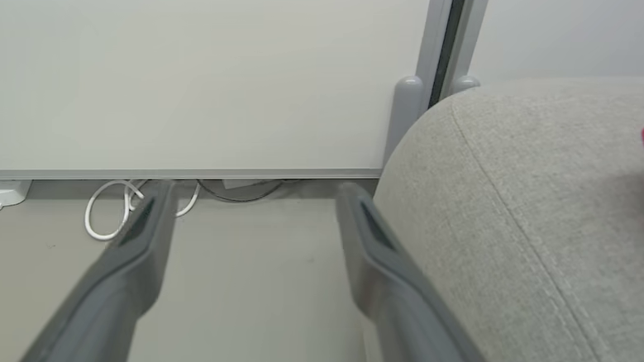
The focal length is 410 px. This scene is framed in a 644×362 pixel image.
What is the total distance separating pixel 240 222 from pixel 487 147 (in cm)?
48.8

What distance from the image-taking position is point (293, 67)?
575mm

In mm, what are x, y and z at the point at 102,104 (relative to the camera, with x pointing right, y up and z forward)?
(-335, 117, 574)

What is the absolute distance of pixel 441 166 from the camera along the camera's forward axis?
0.933 feet

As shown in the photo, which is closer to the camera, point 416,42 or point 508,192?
point 508,192

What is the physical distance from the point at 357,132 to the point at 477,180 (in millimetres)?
409

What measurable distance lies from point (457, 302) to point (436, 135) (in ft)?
0.437

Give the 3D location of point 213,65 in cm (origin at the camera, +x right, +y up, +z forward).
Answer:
(-15.5, 16.5, 56.0)

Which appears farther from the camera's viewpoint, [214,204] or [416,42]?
[214,204]

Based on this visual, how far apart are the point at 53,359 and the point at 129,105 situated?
0.601m

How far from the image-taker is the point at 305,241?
660mm

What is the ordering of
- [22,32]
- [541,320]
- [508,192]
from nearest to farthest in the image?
[541,320] < [508,192] < [22,32]

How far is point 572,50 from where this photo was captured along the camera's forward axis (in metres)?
0.605

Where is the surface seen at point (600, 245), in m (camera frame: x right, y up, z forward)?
(0.117, -0.027, 0.189)

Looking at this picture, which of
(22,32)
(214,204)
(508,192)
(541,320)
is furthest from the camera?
(214,204)

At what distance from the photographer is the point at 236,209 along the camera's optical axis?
0.710m

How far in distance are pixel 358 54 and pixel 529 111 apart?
329 millimetres

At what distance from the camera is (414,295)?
74 mm

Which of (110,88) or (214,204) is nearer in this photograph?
(110,88)

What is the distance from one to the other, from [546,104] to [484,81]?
1.175ft

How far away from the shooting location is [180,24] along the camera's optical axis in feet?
1.707

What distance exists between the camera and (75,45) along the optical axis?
0.519 metres

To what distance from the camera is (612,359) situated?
15.4 cm
